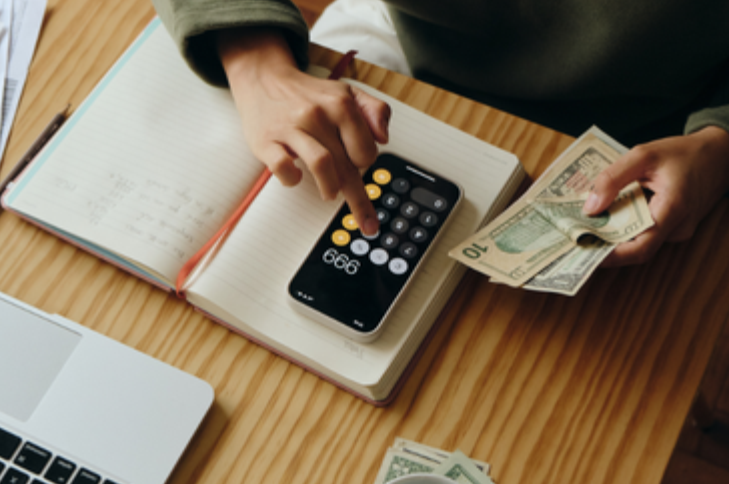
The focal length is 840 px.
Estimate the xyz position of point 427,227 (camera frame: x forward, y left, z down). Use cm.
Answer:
(75, -6, -1)

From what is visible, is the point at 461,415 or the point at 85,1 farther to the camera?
the point at 85,1

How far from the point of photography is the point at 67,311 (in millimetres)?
740

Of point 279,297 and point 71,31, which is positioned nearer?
point 279,297

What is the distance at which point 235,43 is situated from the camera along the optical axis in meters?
0.83

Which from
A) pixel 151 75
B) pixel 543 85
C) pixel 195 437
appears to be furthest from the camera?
pixel 543 85

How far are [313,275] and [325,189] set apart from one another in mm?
80

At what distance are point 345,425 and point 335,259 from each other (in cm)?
14

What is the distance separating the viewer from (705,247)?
0.81 m

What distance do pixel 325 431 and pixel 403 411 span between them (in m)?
0.07

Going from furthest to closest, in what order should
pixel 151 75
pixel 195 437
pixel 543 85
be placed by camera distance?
pixel 543 85
pixel 151 75
pixel 195 437

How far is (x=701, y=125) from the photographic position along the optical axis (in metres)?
0.84

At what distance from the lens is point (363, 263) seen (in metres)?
0.73

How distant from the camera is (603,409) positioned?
2.39ft

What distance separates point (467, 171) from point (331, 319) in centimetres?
20

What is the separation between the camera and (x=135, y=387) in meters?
0.70

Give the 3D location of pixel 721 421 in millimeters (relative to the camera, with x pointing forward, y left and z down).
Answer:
(1560, -639, 324)

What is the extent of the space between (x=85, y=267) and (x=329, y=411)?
266 mm

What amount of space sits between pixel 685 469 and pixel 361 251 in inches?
40.8

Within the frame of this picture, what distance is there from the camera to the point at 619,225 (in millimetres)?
763

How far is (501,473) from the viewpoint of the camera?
2.28 feet

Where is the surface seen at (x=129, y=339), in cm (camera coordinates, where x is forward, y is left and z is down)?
(73, 21, 9)
